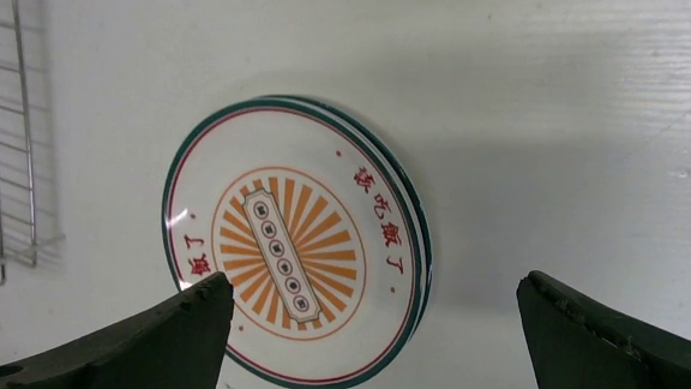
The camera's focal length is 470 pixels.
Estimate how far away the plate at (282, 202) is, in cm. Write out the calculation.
True size ≈ 17.4 cm
Edges: (204, 120), (386, 363)
Size in pixels = √((386 - 204)² + (363 - 120)²) = 304 px
Distance from the camera = focal length · true size / size in pixels = 470 · 17.4 / 304 = 26.9 cm
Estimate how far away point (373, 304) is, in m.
0.270
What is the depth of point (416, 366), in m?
0.288
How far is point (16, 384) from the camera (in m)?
0.066
